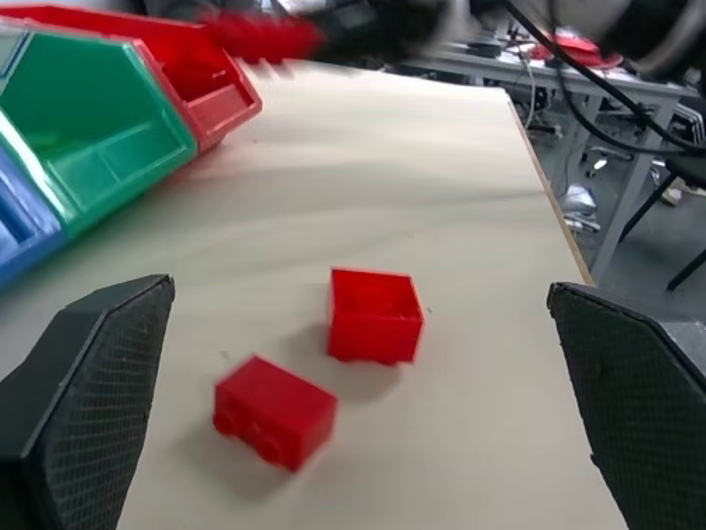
Quick sanity check: the point at (259, 20) more than 20 cm out from the camera? (Y/N)
Y
Distance of the point at (272, 488) from the lens, in cm? Round it. Number only.
15
camera to the point at (83, 379) distance pls
In cm, please. Round it. Number only.
6
What's the distance from my viewpoint to the point at (148, 398), in cm? Round it. Number only.
9
Now find how far the point at (259, 20) is from the point at (19, 265). In cm, please. Round it. Number only.
23
